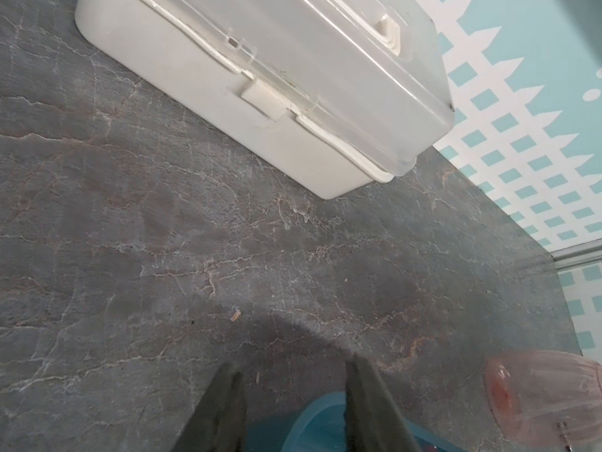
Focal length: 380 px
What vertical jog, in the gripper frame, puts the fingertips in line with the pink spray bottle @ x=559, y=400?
Down 0.269 m.
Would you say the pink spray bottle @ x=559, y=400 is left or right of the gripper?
Right.
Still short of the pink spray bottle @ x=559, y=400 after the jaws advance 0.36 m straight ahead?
No.
